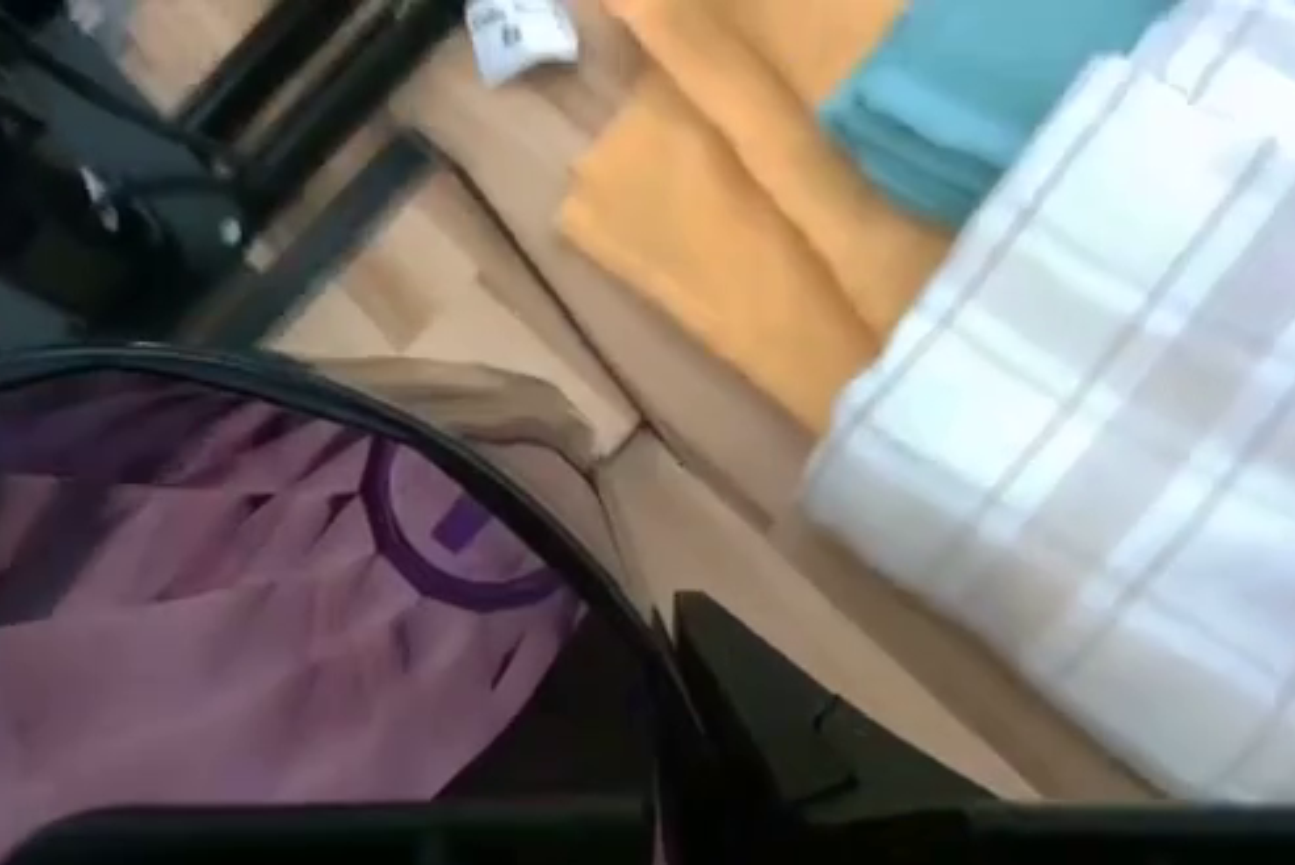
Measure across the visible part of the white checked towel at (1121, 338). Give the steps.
True span ~ 18.3 cm
Endpoints: (1121, 56), (1121, 755)
Span in pixels = 755 - 56 = 699 px
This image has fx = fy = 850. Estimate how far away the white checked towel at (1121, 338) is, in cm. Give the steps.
Distance from the camera = focal length * true span / span in pixels = 850 * 18.3 / 699 = 22.3 cm
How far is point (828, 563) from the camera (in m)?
0.262
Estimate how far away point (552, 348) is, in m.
0.316
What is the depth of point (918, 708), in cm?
20.9
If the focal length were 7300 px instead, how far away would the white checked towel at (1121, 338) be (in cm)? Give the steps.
Distance from the camera = focal length * true span / span in pixels = 7300 * 18.3 / 699 = 191.1 cm
